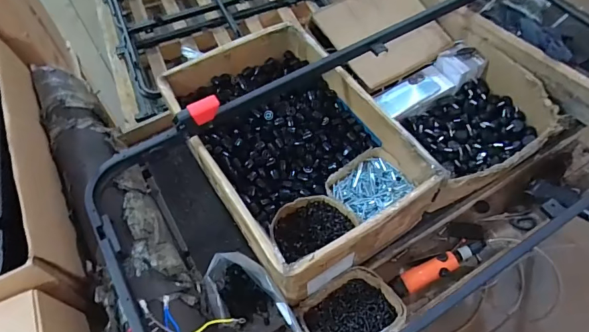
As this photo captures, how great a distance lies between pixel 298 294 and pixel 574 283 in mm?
1199

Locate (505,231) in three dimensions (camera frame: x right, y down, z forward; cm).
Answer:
(46.5, 14.5, 88.5)

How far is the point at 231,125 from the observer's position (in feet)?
2.94

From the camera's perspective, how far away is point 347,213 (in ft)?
2.56

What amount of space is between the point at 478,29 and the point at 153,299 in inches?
36.31

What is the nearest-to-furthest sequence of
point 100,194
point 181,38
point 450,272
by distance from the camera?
point 100,194 → point 450,272 → point 181,38

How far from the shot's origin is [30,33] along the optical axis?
0.86 metres

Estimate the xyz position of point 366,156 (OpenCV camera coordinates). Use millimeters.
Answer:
(156, -21, 869)

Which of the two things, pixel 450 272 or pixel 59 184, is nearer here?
pixel 59 184

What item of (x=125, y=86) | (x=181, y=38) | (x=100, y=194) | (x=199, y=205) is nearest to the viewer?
(x=100, y=194)

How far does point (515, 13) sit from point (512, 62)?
135 millimetres

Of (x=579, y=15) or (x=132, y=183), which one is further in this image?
(x=579, y=15)

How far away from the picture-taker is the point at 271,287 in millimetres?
717

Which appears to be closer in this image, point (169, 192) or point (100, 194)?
point (100, 194)

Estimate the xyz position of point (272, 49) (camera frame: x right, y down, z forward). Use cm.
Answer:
(-5.4, -28.7, 99.1)

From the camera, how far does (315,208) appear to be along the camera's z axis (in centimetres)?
80.9

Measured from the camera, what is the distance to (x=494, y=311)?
1.36 meters

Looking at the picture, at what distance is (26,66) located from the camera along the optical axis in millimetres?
840

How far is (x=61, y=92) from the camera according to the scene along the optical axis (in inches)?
32.93

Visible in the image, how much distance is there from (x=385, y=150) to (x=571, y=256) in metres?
0.96

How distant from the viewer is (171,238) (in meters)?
0.70

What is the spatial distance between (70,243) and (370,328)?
20.68 inches

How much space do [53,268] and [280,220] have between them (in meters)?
0.40
